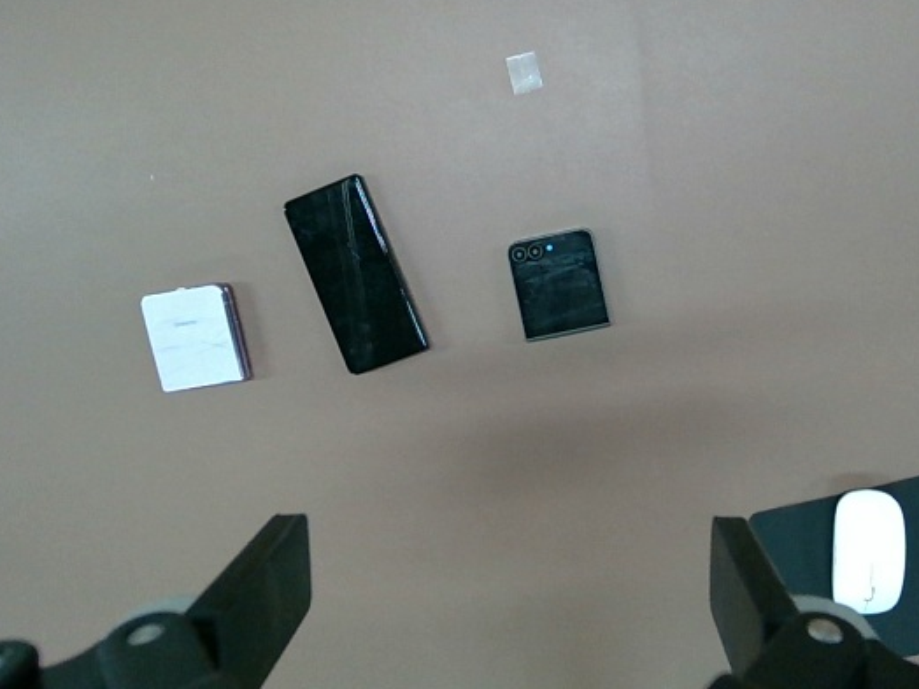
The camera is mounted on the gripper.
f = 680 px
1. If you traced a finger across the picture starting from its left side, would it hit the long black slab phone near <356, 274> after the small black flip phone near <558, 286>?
no
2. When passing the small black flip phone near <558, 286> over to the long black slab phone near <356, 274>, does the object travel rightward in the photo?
no
